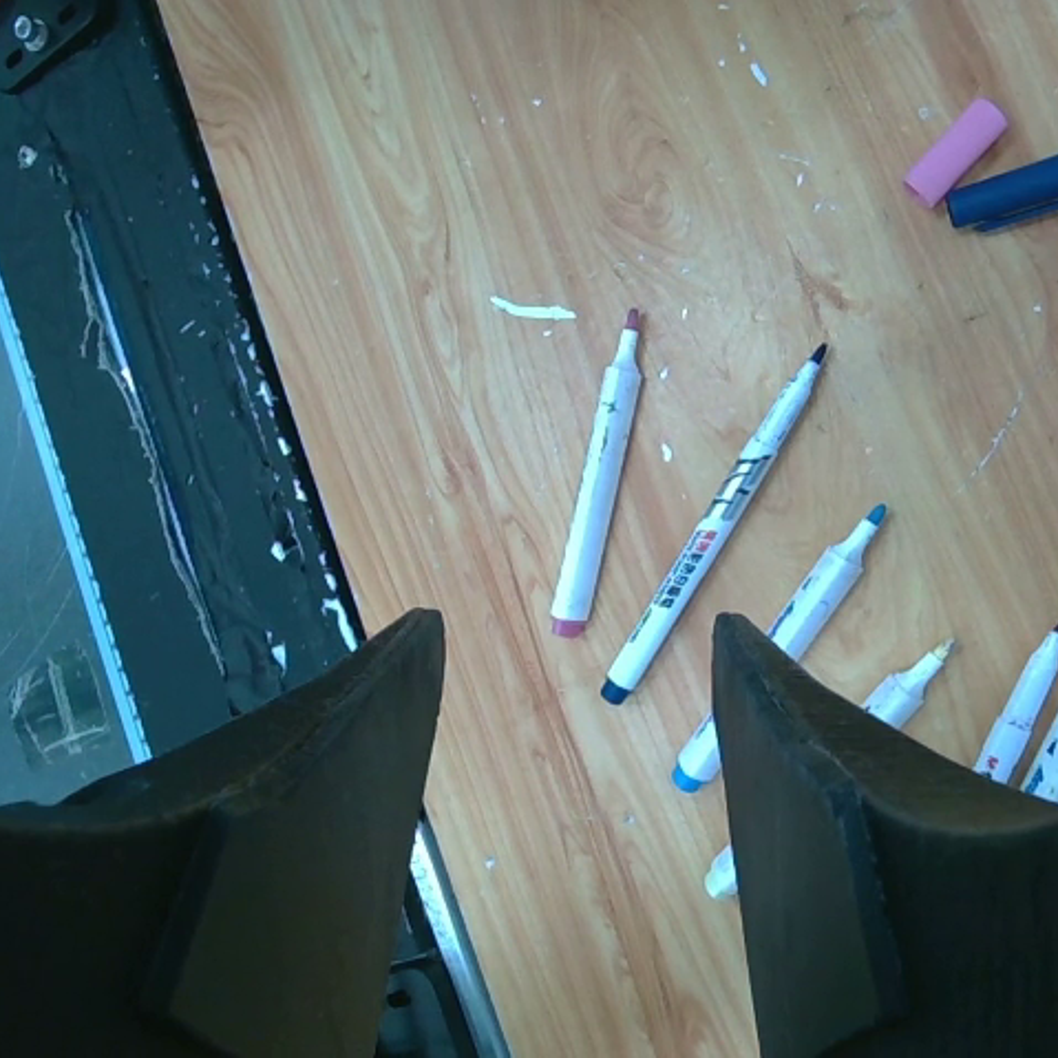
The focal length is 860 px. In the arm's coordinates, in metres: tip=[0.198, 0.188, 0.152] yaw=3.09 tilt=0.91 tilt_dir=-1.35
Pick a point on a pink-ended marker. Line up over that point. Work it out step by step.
Pink-ended marker: pixel (597, 495)
Spot straight below the gripper: (730, 580)
Gap right in the image ≈ -0.043 m
Gap up in the image ≈ 0.028 m
Image right, in the arm's axes = (cos(yaw), sin(yaw)) = (cos(3.09), sin(3.09)) = (-0.999, 0.052)
Image up, in the arm's axes = (-sin(yaw), cos(yaw)) = (-0.052, -0.999)
Move = gap right × image right + gap up × image up = -0.043 × (-0.999, 0.052) + 0.028 × (-0.052, -0.999) = (0.042, -0.030) m
Target = tip + move = (0.198, 0.188) + (0.042, -0.030) = (0.240, 0.158) m
Distance to move = √(0.042² + (-0.030)²) = 0.052 m
Lined up already (within 0.02 m)? 0.052 ≥ 0.02, so no
